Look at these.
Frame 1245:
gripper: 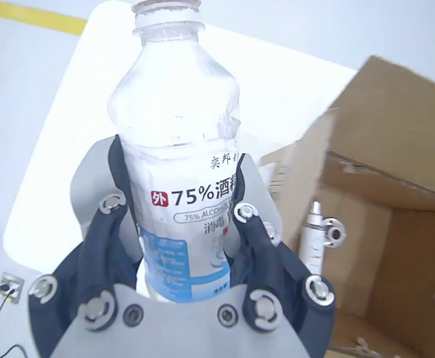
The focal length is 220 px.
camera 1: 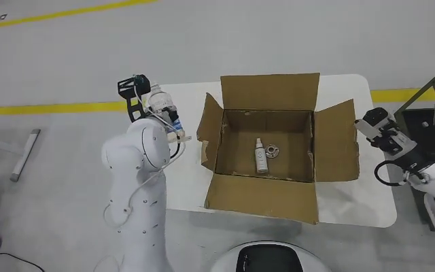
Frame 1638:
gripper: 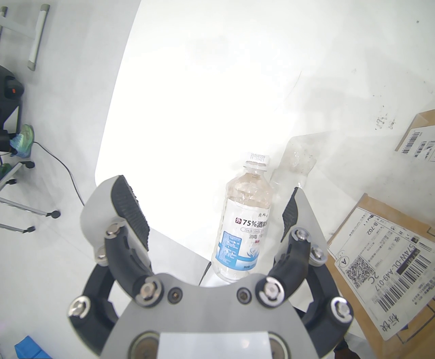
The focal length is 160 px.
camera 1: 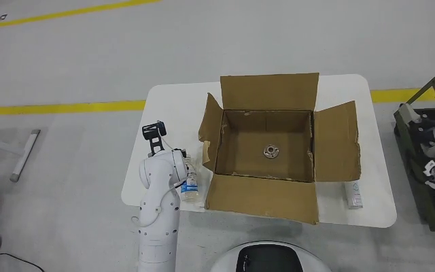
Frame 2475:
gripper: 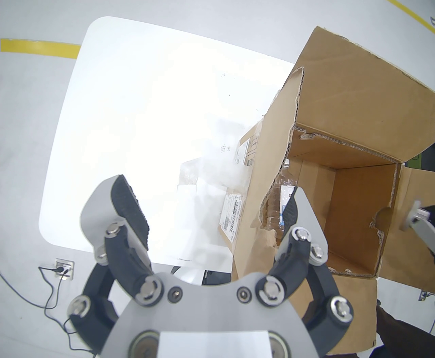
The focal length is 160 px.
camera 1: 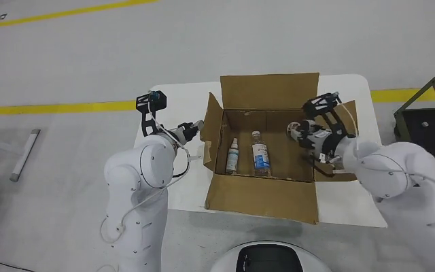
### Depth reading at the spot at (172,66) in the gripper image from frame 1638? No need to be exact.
Approximately 25 centimetres.

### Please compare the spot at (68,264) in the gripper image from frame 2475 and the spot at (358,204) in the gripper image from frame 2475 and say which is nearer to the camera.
That's the spot at (358,204) in the gripper image from frame 2475.

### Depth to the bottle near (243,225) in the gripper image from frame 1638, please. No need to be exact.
Its depth is about 20 centimetres.

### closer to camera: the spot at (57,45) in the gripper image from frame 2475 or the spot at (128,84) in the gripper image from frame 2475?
The spot at (128,84) in the gripper image from frame 2475 is closer.

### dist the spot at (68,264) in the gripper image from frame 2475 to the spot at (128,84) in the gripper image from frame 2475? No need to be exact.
I get 112 centimetres.

